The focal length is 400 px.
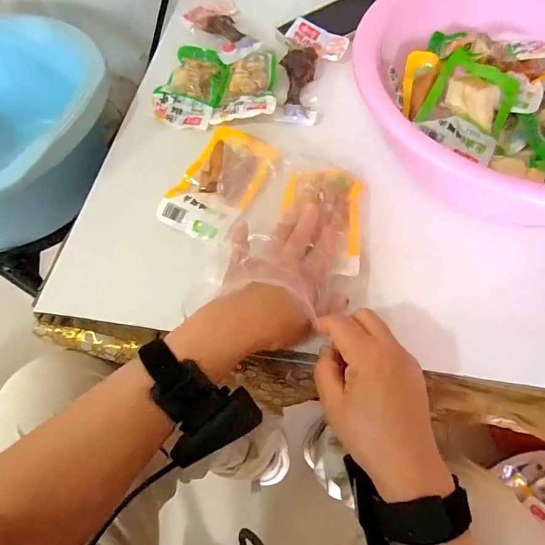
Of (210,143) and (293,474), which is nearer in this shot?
(210,143)

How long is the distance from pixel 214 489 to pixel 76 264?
54.7cm

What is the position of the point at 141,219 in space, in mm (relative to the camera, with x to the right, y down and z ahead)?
(-138, -55, 420)

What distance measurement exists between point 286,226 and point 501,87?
0.270 meters

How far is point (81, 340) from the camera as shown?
392mm

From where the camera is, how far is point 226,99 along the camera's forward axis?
0.486 metres

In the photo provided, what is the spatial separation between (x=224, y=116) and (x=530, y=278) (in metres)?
0.366

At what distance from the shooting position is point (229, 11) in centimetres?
58.9

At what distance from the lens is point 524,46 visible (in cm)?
42.0

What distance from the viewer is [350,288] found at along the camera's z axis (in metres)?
0.364

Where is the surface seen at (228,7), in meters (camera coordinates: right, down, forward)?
(-0.066, -0.397, 0.597)

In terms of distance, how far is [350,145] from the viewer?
0.470 m

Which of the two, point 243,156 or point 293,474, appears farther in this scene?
point 293,474

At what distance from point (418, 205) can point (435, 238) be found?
1.66 inches

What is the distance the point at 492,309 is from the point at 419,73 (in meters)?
0.253

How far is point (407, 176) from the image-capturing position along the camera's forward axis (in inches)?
17.22

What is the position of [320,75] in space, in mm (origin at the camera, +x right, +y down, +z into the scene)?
(61, -249, 505)

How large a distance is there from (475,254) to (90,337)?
0.388m

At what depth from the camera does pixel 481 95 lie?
401 millimetres

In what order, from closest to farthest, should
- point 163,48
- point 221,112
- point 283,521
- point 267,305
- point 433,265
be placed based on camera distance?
point 267,305 → point 433,265 → point 221,112 → point 163,48 → point 283,521

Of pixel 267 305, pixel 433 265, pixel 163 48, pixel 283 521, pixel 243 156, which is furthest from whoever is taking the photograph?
pixel 283 521

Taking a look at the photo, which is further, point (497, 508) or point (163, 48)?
point (163, 48)

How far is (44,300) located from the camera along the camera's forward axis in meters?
0.389
